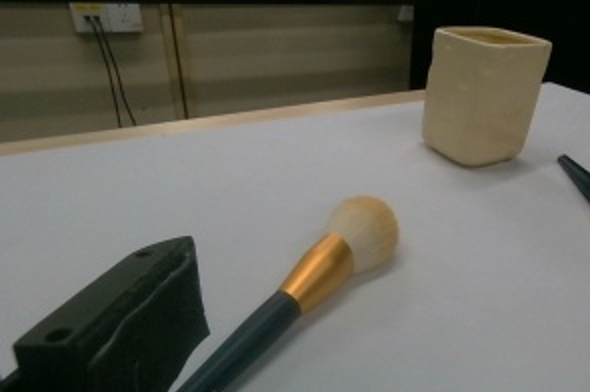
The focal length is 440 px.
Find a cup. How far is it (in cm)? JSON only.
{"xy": [491, 61], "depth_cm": 34.3}
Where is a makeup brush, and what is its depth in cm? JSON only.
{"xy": [355, 247], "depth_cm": 24.1}
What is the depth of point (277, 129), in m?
0.445
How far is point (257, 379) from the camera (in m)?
0.193
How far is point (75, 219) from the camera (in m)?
0.286
